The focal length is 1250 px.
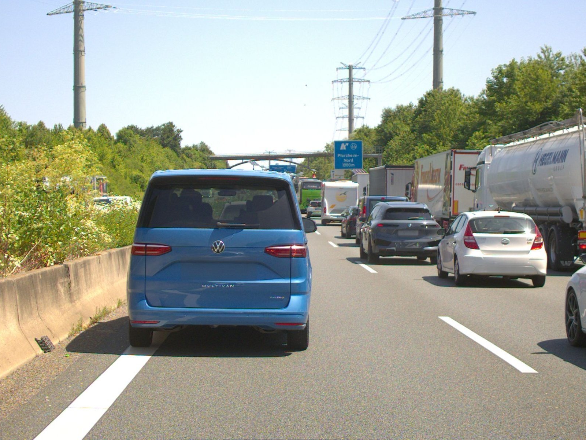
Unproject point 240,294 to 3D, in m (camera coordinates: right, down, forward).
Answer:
(-0.52, 0.73, 12.36)

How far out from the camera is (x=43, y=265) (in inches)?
518

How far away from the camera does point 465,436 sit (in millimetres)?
8372

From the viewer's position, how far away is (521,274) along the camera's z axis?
2413 centimetres

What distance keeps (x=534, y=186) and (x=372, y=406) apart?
87.5 feet

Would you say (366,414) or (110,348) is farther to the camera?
(110,348)

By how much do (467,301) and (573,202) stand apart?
11.9 meters

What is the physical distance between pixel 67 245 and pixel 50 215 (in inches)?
27.7

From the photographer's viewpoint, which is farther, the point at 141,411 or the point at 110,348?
the point at 110,348

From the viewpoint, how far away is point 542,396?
10.3m

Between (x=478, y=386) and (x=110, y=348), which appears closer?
(x=478, y=386)

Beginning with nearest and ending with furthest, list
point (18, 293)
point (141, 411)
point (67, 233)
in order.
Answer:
point (141, 411), point (18, 293), point (67, 233)

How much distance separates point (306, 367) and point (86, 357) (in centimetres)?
219

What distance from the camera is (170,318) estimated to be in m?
12.3

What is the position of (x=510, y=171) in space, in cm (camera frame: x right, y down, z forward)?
(671, -149, 3877)

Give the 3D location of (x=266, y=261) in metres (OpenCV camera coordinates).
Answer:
(-0.26, 0.40, 12.35)

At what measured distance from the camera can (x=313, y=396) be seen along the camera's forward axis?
10.1 metres

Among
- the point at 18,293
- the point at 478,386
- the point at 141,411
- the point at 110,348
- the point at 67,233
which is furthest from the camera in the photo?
the point at 67,233

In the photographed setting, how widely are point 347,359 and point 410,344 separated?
1792 millimetres

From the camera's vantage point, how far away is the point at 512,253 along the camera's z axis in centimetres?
2418

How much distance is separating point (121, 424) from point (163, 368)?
2891 millimetres

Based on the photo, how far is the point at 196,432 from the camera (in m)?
8.38

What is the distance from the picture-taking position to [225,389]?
10426 millimetres
